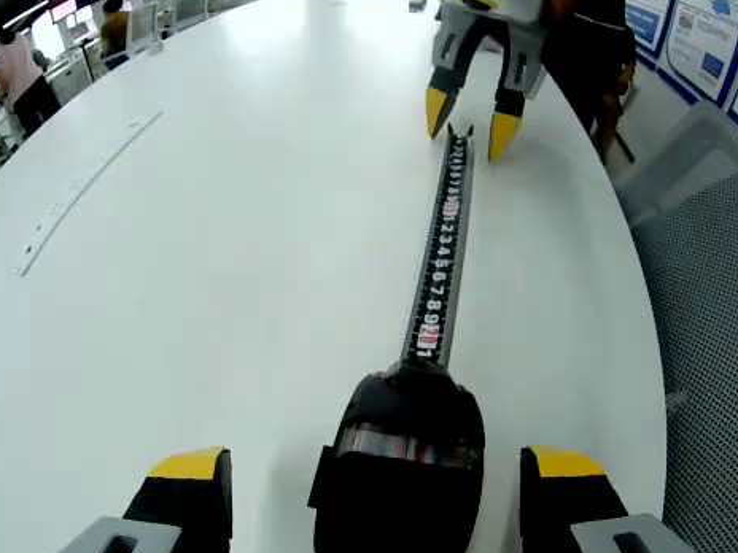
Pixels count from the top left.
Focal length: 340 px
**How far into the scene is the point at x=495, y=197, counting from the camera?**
approx. 0.258 m

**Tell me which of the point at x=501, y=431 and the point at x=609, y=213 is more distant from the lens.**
the point at x=609, y=213

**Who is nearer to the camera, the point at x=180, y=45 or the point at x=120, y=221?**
the point at x=120, y=221

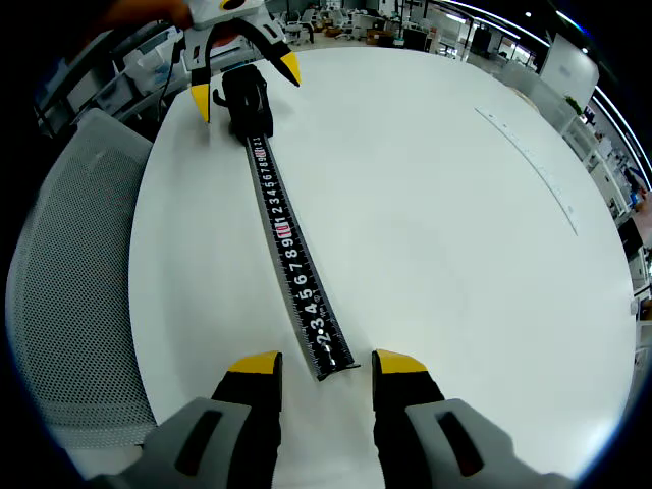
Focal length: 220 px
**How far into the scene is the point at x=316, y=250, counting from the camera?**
approx. 0.160 m

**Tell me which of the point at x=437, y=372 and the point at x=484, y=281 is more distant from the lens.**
the point at x=484, y=281

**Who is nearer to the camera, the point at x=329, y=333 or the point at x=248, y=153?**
the point at x=329, y=333

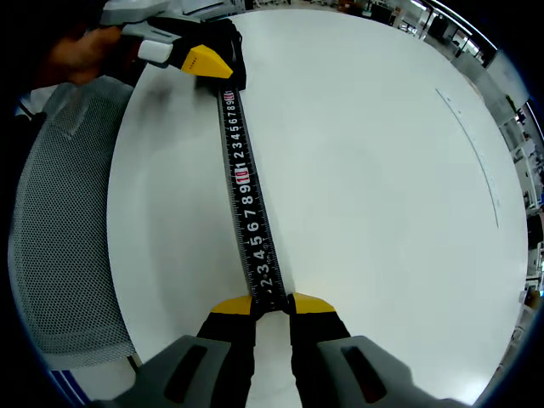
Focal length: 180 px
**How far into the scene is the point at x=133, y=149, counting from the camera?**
approx. 0.161 m

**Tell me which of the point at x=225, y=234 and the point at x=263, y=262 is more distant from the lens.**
the point at x=225, y=234

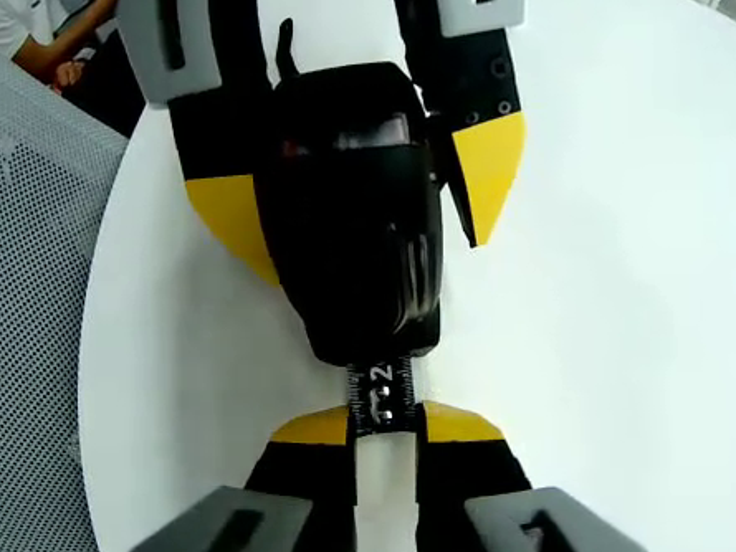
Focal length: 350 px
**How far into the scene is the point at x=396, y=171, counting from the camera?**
approx. 0.073 m

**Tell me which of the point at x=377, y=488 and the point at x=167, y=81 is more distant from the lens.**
the point at x=377, y=488

